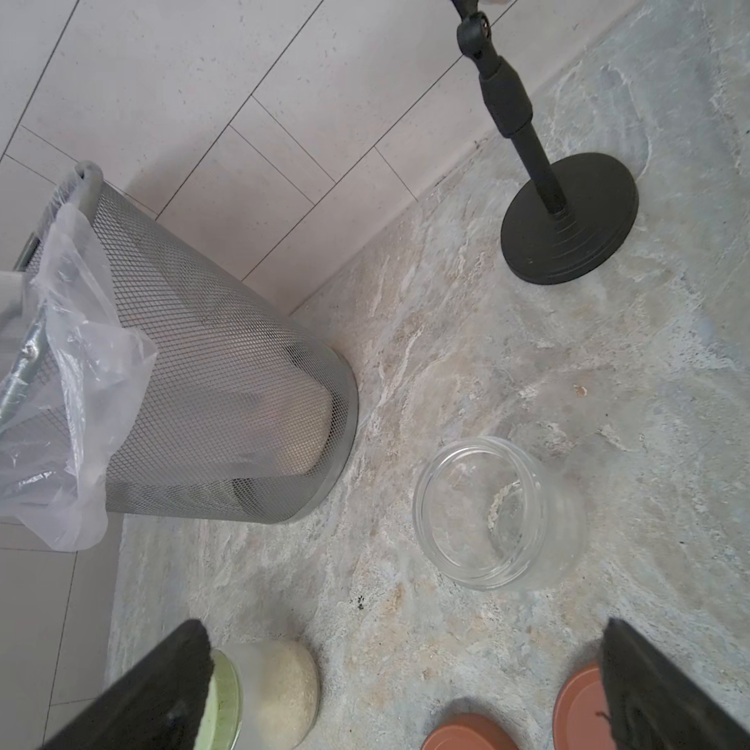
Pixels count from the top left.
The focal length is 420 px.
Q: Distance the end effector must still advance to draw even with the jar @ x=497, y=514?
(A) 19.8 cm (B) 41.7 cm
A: A
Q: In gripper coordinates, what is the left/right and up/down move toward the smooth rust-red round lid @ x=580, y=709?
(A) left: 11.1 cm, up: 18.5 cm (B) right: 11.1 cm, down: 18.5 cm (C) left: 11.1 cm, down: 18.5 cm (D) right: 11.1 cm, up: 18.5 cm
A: B
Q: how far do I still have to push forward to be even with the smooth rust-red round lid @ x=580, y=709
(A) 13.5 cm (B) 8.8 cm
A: B
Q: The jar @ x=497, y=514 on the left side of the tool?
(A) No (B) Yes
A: A
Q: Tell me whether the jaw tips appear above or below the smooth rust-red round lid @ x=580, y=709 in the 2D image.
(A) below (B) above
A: B
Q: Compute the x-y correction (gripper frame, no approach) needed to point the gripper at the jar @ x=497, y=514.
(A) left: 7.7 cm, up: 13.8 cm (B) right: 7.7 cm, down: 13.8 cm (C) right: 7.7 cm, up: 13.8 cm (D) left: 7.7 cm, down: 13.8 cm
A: B
